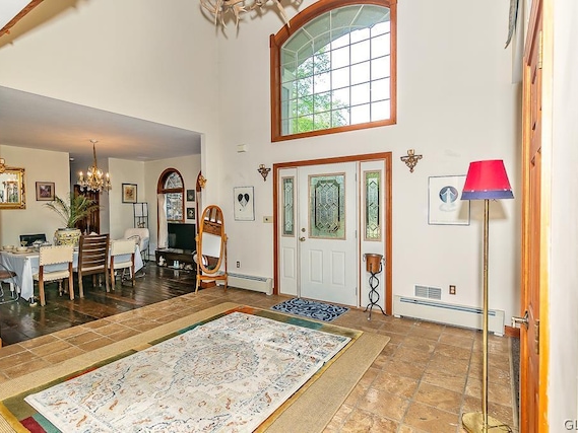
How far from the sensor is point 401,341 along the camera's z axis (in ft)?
11.8

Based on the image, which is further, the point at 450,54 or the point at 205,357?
the point at 450,54

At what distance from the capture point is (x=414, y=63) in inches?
168

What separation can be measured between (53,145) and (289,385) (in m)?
6.89

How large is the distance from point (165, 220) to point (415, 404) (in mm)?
7833

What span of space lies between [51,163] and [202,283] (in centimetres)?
468

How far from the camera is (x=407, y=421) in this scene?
2.25 metres

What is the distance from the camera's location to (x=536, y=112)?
1426 millimetres

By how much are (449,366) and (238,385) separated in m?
1.90

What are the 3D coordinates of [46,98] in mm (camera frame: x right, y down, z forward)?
(-2852, -1382, 3762)

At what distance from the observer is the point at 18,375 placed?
271cm

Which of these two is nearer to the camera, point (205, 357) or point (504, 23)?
point (205, 357)

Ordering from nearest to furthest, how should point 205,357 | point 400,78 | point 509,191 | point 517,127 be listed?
1. point 509,191
2. point 205,357
3. point 517,127
4. point 400,78

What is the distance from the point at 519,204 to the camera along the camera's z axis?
374 centimetres

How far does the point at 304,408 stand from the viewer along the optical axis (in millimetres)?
2330

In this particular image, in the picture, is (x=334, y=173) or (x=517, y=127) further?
(x=334, y=173)

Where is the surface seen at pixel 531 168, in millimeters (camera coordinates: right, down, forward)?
(1198, -236, 1686)

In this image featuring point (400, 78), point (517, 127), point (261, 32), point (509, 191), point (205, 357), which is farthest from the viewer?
point (261, 32)

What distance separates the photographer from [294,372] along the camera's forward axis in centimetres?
280

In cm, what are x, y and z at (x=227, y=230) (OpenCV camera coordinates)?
(-115, 26, 604)

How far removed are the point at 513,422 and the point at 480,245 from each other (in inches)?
82.2

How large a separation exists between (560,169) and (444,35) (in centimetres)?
402

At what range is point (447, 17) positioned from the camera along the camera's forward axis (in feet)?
13.3
